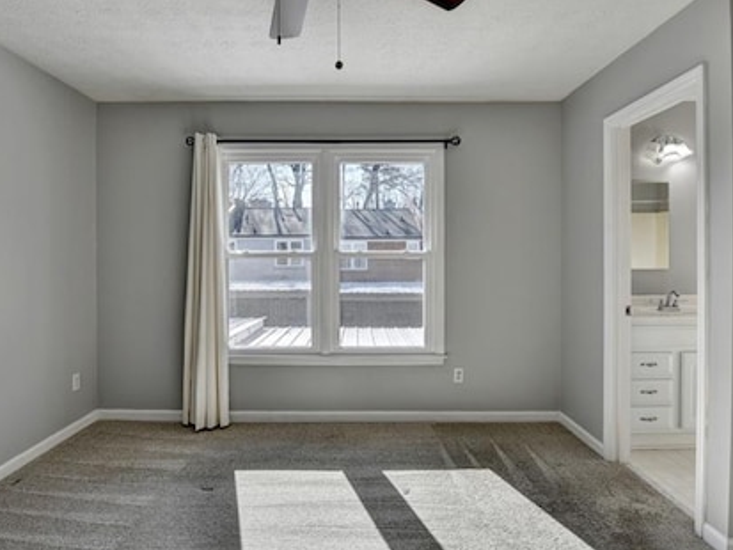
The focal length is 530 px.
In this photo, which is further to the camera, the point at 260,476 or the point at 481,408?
the point at 481,408

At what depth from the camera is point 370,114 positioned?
4.00 meters

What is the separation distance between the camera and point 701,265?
8.01 feet

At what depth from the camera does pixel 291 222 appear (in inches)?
160

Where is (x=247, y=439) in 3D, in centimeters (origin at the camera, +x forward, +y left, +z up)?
(369, 83, -113)

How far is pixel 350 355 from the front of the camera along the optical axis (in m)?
4.08

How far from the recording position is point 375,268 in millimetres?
4090

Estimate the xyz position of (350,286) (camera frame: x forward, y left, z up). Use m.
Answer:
(4.09, 0.13, -0.08)

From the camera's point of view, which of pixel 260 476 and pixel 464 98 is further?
pixel 464 98

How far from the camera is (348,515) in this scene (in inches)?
105

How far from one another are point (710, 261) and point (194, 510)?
2.72 meters

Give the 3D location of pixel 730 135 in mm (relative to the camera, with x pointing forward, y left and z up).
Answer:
(2267, -1538, 594)

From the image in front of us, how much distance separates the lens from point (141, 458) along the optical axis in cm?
334

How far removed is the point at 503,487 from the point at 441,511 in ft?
1.56

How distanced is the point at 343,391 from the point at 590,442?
1739mm

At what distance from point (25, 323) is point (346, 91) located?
8.47 ft

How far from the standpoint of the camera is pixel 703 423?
248 cm

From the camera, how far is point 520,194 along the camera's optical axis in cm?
406

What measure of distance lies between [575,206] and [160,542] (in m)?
3.27

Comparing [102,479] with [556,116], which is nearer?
[102,479]

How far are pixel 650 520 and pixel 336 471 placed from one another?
1.64 metres
